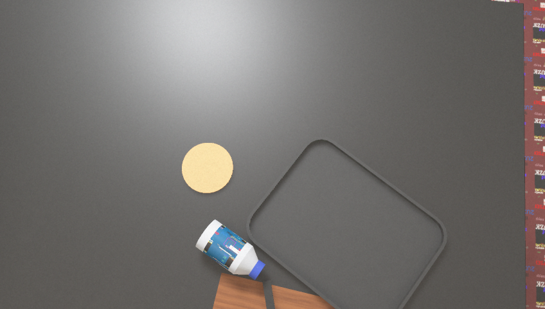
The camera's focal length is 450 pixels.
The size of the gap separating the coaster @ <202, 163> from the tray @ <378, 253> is 0.065 m.
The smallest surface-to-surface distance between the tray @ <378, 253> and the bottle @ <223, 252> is 0.008 m.
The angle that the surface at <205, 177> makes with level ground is 0 degrees.
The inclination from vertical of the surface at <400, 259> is 90 degrees.
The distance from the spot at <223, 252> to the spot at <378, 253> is 0.260 m.
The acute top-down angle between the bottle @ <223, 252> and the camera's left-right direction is 35 degrees.
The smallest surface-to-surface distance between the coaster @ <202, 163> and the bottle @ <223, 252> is 0.053 m.
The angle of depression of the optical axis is 77 degrees.
